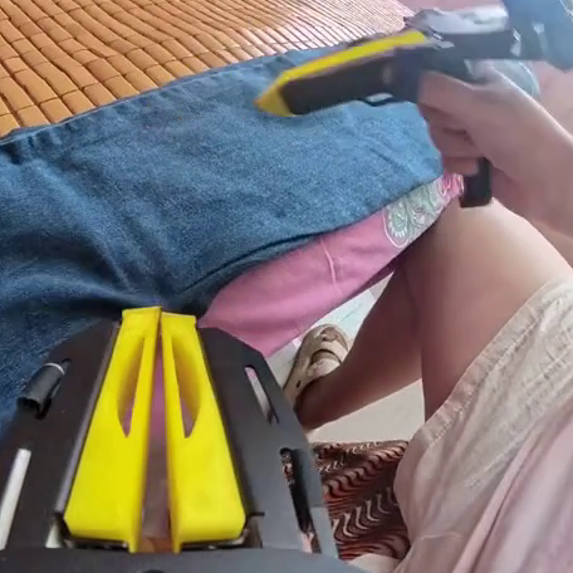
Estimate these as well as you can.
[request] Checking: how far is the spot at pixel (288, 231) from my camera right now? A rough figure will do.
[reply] 359 mm
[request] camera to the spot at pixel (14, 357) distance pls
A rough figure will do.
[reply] 198 mm
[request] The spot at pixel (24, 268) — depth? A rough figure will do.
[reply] 232 mm
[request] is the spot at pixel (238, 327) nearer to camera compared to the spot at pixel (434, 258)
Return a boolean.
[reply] true
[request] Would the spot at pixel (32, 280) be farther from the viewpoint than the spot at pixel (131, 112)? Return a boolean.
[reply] false
